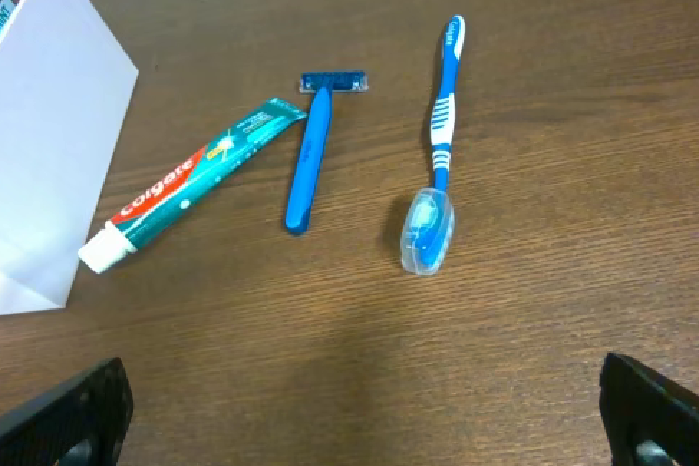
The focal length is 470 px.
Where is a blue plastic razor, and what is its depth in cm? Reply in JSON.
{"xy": [320, 83], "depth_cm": 29.5}
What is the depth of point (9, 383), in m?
0.224
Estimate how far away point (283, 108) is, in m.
0.284
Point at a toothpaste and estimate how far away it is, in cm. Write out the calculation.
Location: (151, 212)
Opposite edges: (86, 265), (287, 103)
Size in pixels = sqrt((287 - 86)^2 + (265 - 103)^2) = 258 px
Actual size ≈ 14.3 cm
Depth = focal length * actual size / size in pixels = 470 * 14.3 / 258 = 26.1 cm
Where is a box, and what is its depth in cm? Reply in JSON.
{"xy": [2, 179], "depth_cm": 21.4}
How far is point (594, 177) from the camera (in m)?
0.229
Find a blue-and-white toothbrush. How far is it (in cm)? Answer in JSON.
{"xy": [425, 231], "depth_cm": 20.7}
